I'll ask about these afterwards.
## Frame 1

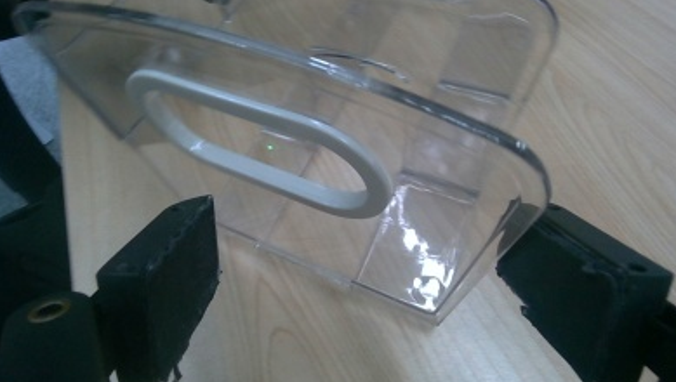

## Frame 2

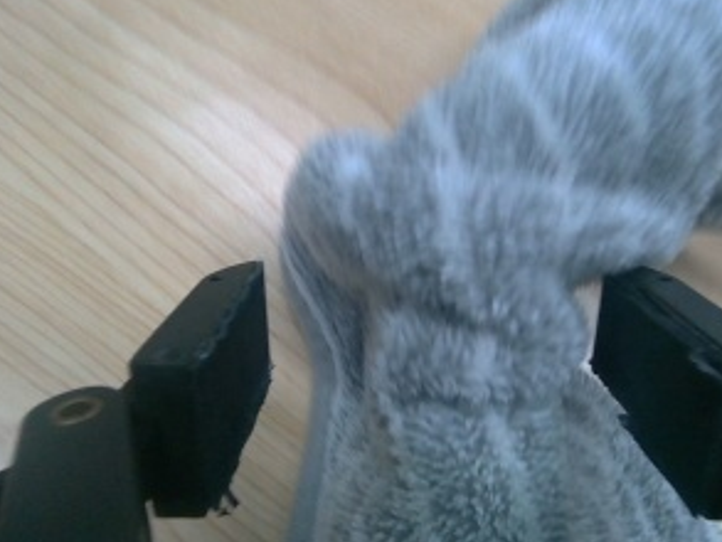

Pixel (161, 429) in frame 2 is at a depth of 2.7 inches.
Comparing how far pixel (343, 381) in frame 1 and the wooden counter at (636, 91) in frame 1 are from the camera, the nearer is pixel (343, 381) in frame 1.
